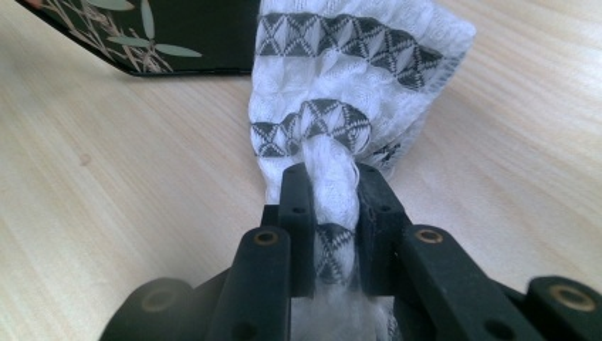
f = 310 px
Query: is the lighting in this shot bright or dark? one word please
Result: bright
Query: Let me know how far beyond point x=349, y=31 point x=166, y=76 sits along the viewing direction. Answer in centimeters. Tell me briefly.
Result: 5.8 cm behind.
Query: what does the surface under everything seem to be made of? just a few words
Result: light-colored wood
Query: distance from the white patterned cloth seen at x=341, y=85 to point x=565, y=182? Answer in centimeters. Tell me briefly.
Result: Straight line: 9.8 cm.
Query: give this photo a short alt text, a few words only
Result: black gripper holding a patterned cloth
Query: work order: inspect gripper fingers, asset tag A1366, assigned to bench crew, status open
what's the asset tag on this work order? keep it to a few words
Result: A1366
